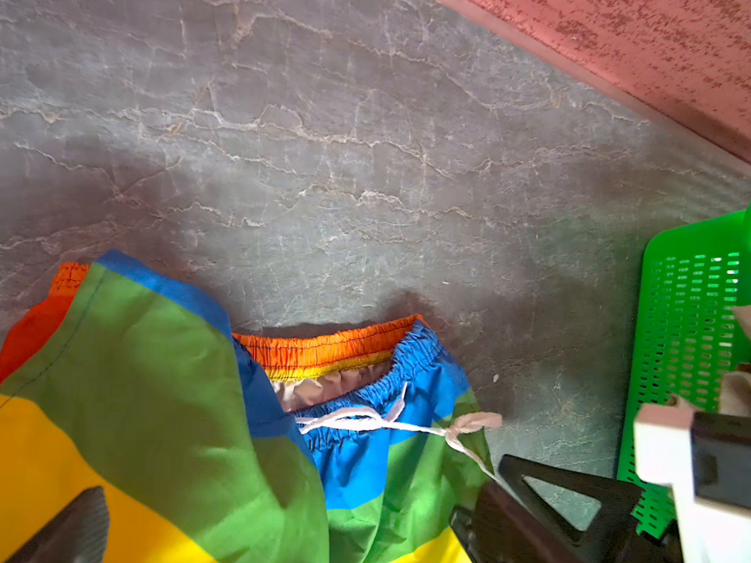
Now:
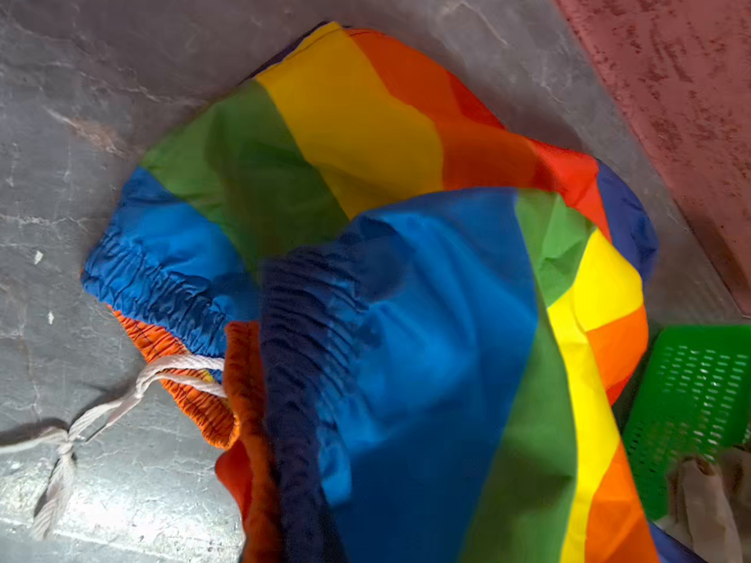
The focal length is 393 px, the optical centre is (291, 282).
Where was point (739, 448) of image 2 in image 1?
[743, 370]
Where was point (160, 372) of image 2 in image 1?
hidden
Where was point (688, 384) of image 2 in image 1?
[685, 300]
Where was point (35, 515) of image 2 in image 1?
out of view
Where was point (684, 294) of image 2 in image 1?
[669, 191]
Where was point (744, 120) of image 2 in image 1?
out of view
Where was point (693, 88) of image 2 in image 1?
out of view
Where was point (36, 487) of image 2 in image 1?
out of view
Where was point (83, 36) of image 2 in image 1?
out of view
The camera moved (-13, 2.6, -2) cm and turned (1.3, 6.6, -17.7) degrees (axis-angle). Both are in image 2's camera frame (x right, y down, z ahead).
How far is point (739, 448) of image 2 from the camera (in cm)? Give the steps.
Match in image 1: (743, 370)
Lens distortion: small, but non-square pixels can throw off triangulation
Estimated depth ≈ 35.8 cm
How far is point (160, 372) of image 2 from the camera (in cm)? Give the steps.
Match in image 1: hidden, so can't triangulate
Estimated depth ≈ 22.3 cm
